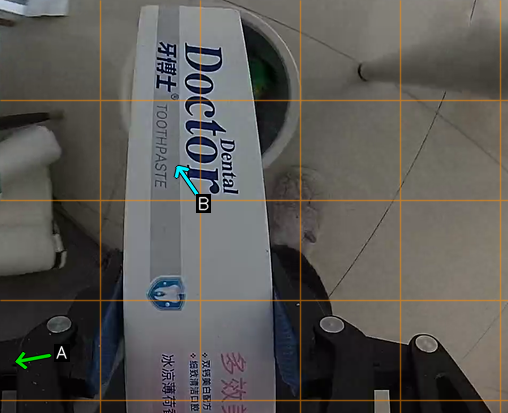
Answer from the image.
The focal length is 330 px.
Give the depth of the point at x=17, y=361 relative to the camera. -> 5.6 centimetres.
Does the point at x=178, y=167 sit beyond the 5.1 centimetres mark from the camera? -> Yes.
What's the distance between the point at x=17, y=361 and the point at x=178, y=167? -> 7.7 centimetres.
